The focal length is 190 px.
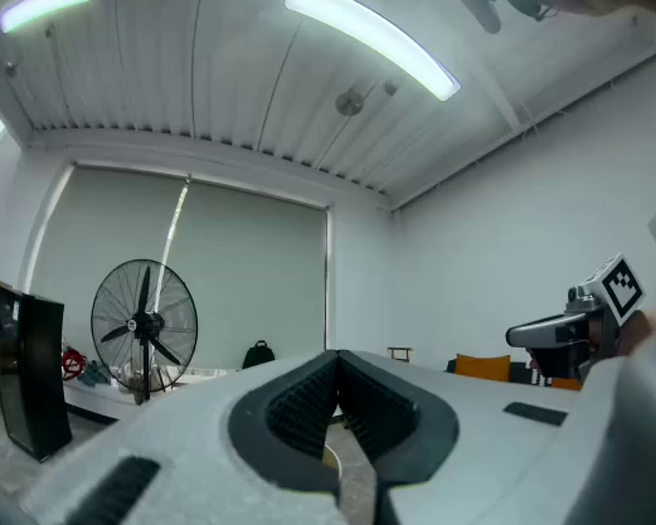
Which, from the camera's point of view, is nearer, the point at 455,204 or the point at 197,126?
the point at 197,126

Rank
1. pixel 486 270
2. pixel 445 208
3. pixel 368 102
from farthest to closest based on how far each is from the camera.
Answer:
1. pixel 445 208
2. pixel 486 270
3. pixel 368 102

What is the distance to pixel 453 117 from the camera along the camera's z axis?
1371 mm

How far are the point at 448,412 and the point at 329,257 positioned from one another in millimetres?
2284

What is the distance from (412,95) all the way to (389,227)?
1814mm

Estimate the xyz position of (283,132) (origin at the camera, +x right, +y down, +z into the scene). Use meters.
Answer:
(-0.471, -1.359, 1.731)

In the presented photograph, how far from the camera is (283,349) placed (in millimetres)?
1856

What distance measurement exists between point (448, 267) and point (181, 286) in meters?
2.459

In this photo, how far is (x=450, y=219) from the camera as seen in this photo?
201.5 cm

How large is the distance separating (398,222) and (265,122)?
223.6 cm

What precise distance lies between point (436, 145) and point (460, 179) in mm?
526

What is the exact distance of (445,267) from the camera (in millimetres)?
2007

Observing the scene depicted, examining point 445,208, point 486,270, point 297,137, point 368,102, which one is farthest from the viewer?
point 445,208

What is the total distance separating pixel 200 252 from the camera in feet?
5.630

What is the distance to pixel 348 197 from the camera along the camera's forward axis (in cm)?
250.2

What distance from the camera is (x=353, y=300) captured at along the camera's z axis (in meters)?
2.156

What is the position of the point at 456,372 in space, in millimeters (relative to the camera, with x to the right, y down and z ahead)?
(1211, 1058, 1459)

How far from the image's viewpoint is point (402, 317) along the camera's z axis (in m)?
2.418

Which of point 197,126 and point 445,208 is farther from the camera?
point 445,208

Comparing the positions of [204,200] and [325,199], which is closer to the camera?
[204,200]

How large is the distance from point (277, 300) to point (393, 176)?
7.106ft

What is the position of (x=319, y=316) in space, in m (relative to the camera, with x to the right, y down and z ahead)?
(-0.103, 0.623, 2.138)

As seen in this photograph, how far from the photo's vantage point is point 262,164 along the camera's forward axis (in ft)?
6.406
